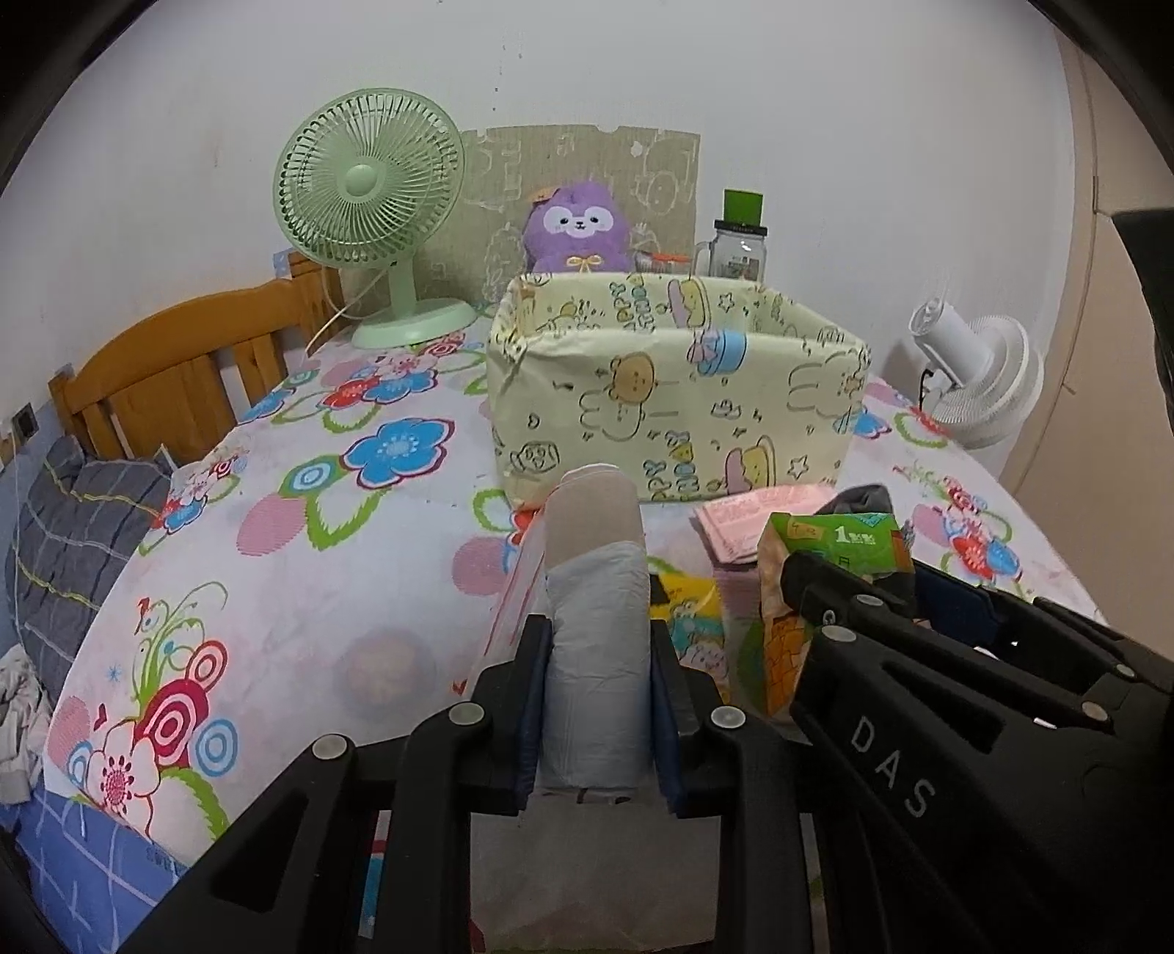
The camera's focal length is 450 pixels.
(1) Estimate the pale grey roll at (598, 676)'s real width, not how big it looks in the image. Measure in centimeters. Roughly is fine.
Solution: Maybe 2 centimeters.
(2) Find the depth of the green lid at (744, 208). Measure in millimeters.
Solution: The camera is 457 millimeters from the green lid at (744, 208).
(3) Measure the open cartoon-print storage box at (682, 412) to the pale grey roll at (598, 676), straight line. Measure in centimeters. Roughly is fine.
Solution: It comes to 14 centimeters.
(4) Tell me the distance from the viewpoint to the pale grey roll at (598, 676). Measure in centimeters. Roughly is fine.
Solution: 9 centimeters from the camera.
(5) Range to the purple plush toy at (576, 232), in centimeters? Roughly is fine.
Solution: Approximately 49 centimeters.
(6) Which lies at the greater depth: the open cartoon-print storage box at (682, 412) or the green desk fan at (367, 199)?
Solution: The green desk fan is the farther one.
